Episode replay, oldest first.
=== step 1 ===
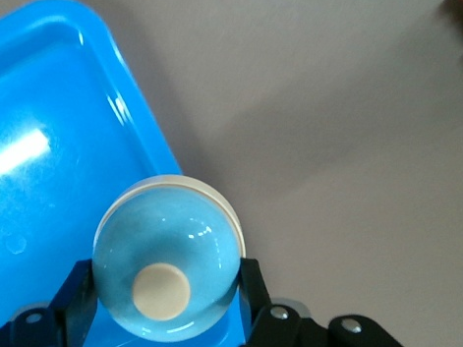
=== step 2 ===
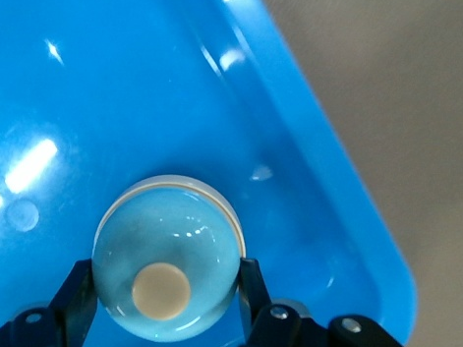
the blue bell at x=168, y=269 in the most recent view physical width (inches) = 2.1
